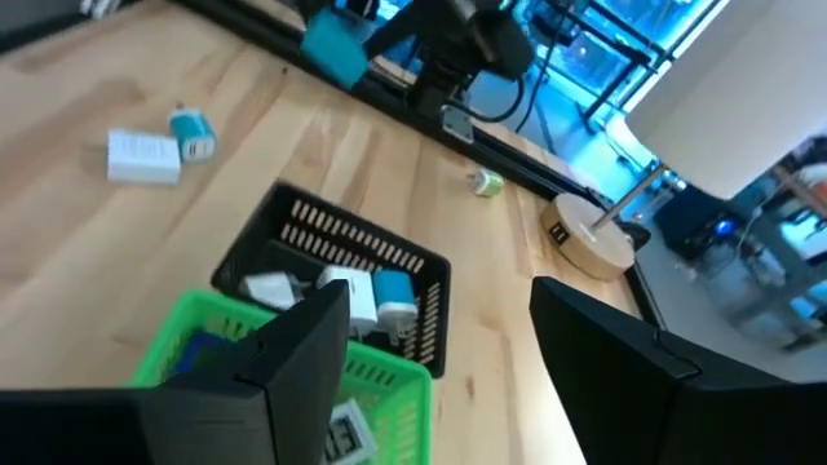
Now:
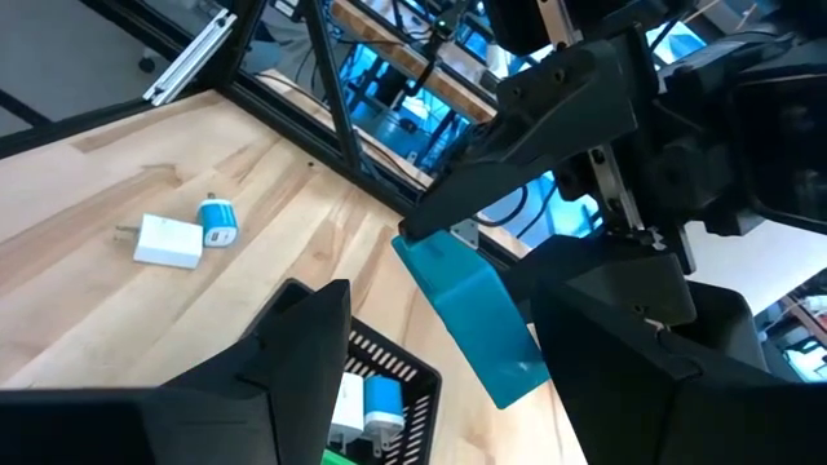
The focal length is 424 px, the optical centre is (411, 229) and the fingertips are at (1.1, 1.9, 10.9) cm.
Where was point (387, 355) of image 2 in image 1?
[391, 249]
